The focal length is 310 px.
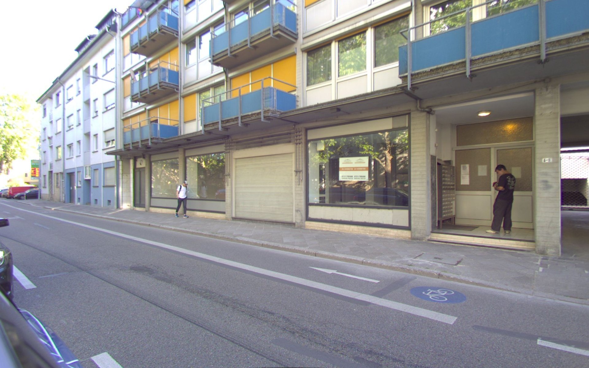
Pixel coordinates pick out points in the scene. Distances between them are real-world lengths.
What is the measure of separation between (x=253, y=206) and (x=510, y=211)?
8.34 m

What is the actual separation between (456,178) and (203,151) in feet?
35.4

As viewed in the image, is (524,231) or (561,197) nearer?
(561,197)

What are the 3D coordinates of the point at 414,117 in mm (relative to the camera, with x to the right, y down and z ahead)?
(3236, -1651, 7942)

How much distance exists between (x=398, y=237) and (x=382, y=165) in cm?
719

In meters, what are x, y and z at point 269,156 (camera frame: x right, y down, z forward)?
(-0.79, -0.98, 11.64)

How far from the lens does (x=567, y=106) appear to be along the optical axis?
6.42 meters

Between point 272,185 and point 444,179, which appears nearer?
point 444,179

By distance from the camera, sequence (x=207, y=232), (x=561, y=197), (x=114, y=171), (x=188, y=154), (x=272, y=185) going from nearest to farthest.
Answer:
(x=561, y=197), (x=207, y=232), (x=272, y=185), (x=188, y=154), (x=114, y=171)

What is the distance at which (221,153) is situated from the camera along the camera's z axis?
13.6m

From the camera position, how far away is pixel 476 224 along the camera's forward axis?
916 cm

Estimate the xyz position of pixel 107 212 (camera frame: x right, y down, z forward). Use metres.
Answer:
(-11.95, 1.87, 20.02)

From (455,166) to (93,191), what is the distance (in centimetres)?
2641

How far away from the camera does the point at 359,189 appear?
20.4m

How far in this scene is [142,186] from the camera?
62.8 ft

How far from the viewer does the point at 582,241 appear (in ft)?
23.7

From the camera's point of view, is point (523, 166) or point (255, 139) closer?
point (523, 166)

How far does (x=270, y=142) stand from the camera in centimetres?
1134

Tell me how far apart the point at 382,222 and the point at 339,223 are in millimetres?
1400

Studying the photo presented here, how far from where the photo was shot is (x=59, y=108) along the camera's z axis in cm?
3311

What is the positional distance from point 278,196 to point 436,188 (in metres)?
5.45

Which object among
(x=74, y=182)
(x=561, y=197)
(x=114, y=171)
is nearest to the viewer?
(x=561, y=197)

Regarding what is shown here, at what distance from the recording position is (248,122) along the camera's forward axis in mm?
10325
